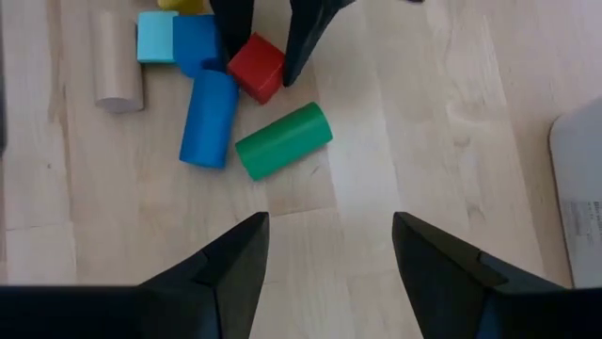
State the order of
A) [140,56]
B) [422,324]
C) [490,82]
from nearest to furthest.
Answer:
[422,324]
[140,56]
[490,82]

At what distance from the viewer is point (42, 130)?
22.3 cm

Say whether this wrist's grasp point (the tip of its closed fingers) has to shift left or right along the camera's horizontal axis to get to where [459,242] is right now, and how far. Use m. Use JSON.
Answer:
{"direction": "right", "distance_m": 0.030}

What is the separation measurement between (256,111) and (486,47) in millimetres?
185

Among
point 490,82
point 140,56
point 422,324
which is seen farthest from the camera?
point 490,82

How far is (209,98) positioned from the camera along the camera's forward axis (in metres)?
0.198

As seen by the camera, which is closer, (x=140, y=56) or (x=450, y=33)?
(x=140, y=56)

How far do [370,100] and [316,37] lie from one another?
0.067 m

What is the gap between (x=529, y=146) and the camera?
22.6 cm

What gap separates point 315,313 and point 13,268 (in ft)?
0.700

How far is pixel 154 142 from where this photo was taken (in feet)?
0.731

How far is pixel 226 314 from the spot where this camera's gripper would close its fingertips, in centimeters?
5.4

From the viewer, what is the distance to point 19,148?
0.221 m

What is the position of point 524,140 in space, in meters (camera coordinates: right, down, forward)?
(0.165, -0.022, 0.226)

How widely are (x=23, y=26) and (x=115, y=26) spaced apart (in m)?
0.091

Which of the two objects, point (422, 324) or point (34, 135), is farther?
point (34, 135)

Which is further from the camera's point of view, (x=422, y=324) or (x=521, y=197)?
(x=521, y=197)

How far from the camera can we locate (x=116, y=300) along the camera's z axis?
0.036 m

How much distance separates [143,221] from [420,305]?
0.197m

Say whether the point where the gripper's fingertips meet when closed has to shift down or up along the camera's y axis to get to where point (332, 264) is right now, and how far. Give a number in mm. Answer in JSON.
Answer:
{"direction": "down", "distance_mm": 47}

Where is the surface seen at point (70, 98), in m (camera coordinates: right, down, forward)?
(-0.175, -0.054, 0.225)

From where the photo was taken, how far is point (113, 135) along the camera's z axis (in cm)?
22.3

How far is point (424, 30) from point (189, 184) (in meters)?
0.213

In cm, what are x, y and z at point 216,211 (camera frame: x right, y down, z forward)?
(-6.2, 2.9, 21.8)

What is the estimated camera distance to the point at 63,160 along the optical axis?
220mm

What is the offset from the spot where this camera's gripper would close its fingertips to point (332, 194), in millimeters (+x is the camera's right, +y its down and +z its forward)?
(10, -1, 111)

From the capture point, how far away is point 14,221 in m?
0.215
